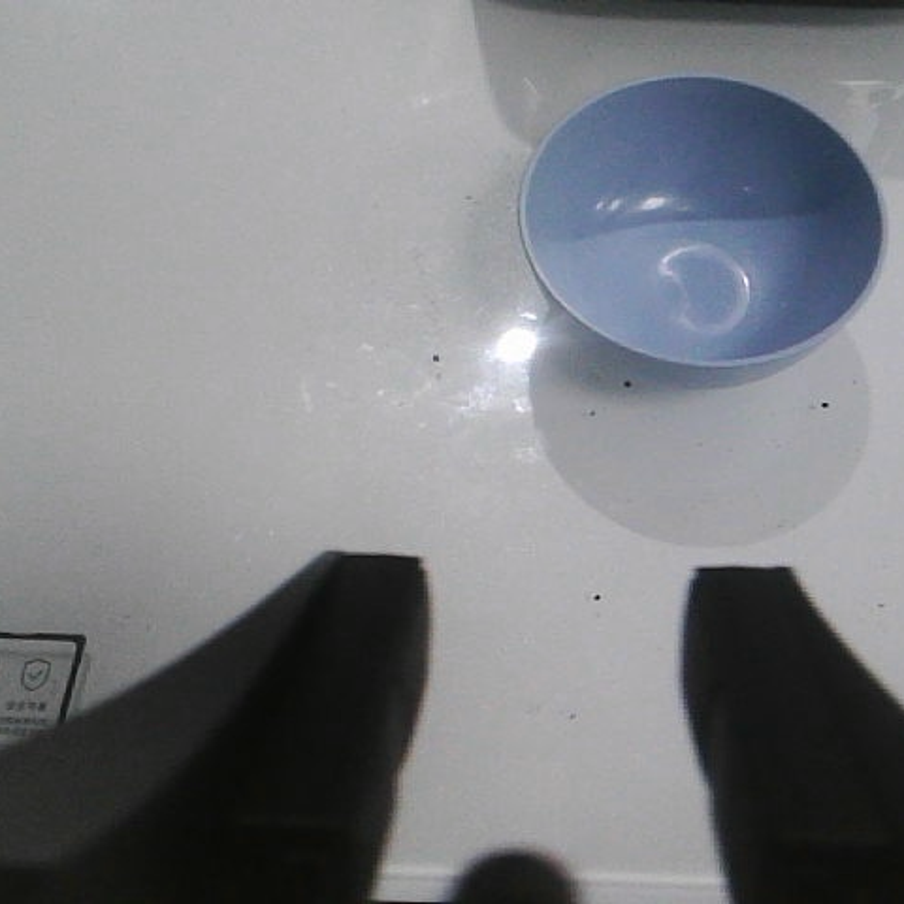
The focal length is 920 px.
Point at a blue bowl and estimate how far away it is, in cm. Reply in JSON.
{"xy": [703, 225], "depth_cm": 40.0}
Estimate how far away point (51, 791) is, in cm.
6.8
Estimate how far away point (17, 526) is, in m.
0.34
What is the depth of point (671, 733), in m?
0.31
